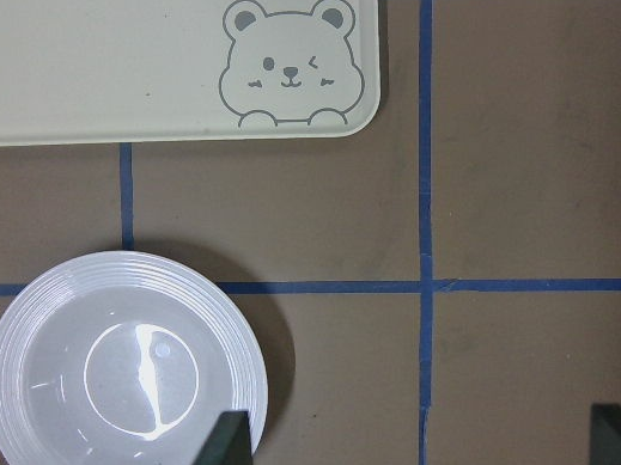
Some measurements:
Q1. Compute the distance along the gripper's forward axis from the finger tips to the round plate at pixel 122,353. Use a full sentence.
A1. Depth-wise, along the approach, the round plate at pixel 122,353 lies in front of the fingers by 0.290 meters.

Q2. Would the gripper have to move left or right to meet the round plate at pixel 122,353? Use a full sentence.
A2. Horizontally, the round plate at pixel 122,353 is offset from the gripper to the left.

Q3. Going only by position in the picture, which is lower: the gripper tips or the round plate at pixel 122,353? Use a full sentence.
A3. In the picture, the gripper tips appear lower than the round plate at pixel 122,353.

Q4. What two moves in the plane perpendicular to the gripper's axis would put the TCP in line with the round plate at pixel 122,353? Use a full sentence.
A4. Aligning the claw with the round plate at pixel 122,353 in the end effector's frame takes 0.221 meters to the left and 0.086 meters down.

